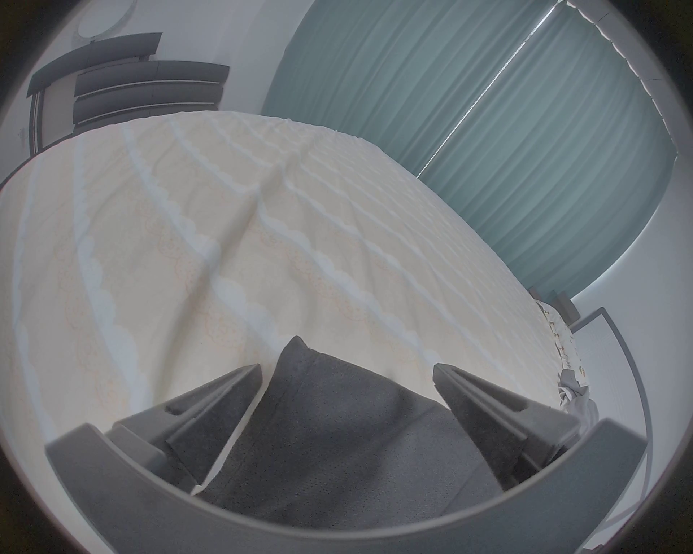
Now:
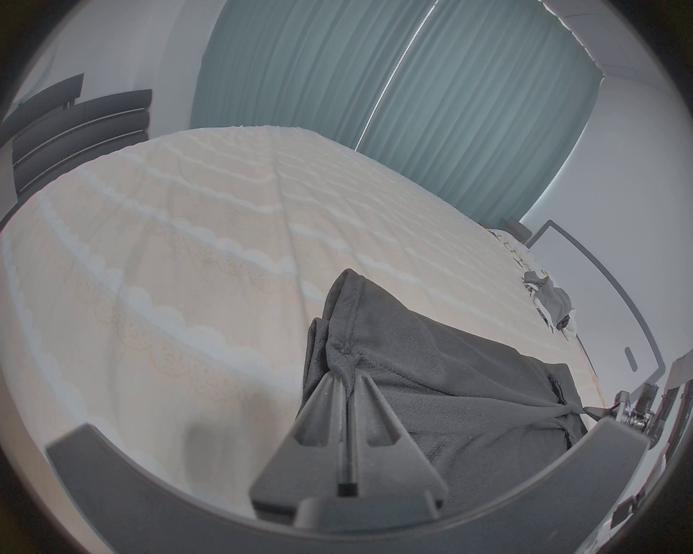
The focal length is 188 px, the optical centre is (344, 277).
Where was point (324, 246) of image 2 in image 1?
[255, 344]
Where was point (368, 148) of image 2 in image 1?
[431, 178]
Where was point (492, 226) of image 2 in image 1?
[541, 297]
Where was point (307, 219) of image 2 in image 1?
[263, 275]
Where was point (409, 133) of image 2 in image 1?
[479, 173]
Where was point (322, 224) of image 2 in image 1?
[284, 290]
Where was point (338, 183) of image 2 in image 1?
[370, 212]
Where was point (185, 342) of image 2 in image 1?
moved
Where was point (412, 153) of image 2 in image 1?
[477, 195]
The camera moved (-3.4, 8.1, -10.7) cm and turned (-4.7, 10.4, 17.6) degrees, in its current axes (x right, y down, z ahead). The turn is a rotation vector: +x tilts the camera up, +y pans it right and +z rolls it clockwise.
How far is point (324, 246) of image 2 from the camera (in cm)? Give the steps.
In image 1: (255, 344)
Lens distortion: too large to triangulate
Depth ≈ 20.0 cm
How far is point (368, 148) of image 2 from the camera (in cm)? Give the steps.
In image 1: (431, 178)
Lens distortion: too large to triangulate
Depth ≈ 128.2 cm
